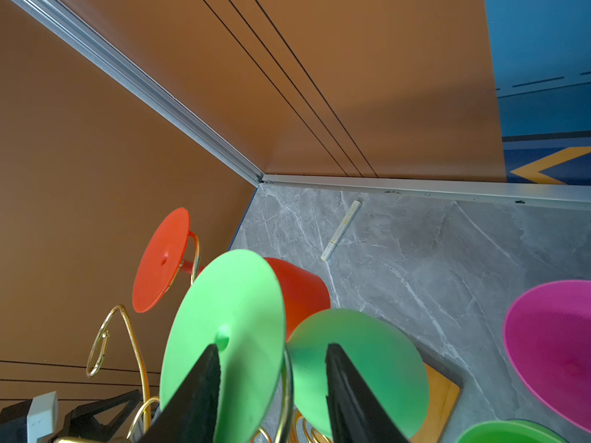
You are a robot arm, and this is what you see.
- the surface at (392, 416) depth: 150 mm
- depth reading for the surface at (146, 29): 402 mm
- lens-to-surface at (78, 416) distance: 311 mm
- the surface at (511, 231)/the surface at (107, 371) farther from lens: the surface at (107, 371)
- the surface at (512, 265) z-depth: 342 mm
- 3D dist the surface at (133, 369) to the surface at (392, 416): 752 mm
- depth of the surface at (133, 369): 646 mm
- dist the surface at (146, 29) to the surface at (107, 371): 740 mm
